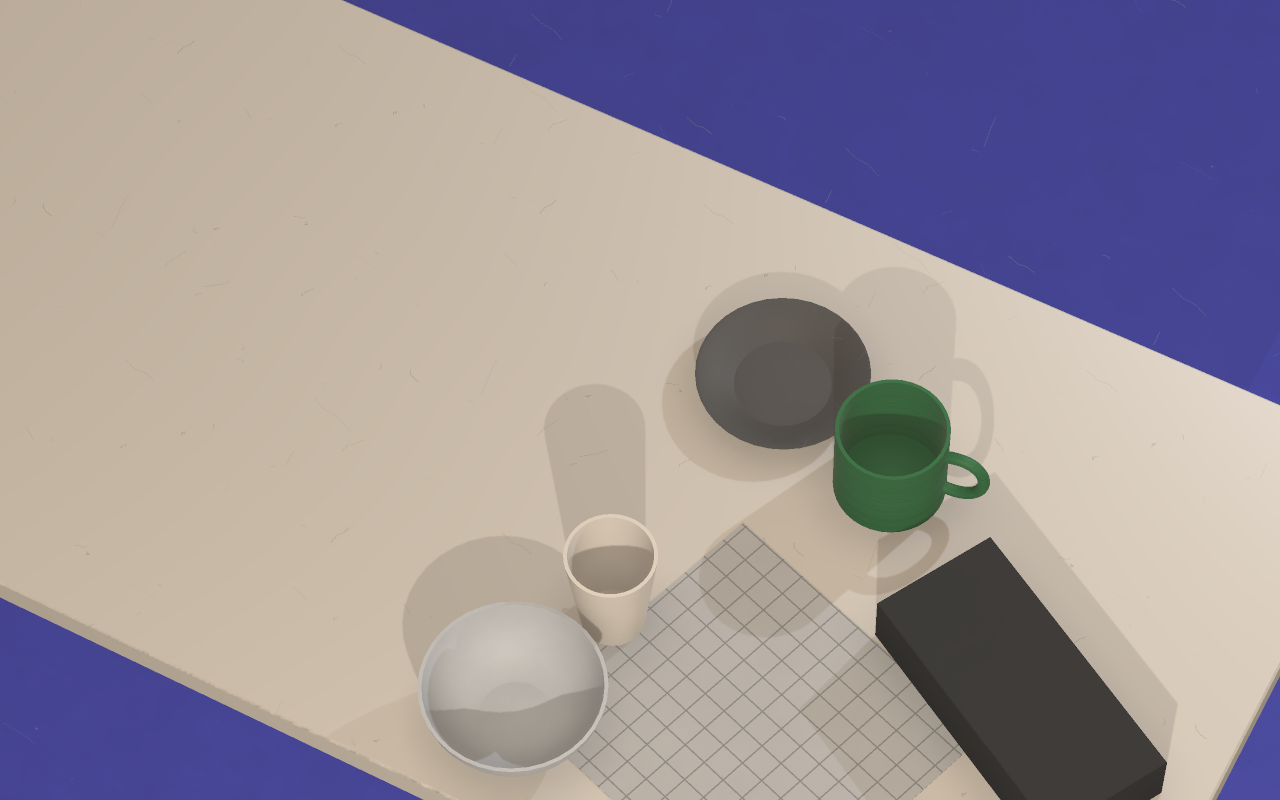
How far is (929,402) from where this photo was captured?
375.7 centimetres

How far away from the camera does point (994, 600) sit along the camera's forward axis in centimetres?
369.0

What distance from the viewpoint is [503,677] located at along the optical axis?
371.8 centimetres

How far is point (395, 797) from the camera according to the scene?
15.015 feet

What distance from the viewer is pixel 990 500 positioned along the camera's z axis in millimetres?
3798

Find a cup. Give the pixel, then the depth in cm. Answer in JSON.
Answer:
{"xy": [611, 576], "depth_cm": 374.3}

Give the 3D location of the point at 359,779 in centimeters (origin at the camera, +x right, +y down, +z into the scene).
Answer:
(-27.2, 36.8, 458.7)

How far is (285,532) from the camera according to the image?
379.3 cm

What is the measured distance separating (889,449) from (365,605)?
442mm

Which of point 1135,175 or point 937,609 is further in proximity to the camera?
point 1135,175

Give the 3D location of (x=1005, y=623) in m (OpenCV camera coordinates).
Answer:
(0.285, 0.174, 3.680)

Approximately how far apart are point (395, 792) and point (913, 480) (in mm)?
1024

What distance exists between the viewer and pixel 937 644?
3672 mm

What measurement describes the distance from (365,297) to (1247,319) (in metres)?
1.260

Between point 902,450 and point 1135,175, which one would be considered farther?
point 1135,175

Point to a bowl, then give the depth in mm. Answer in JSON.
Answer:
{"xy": [513, 688], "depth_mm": 3714}

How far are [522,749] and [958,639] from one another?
0.350 metres

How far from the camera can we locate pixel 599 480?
12.508ft
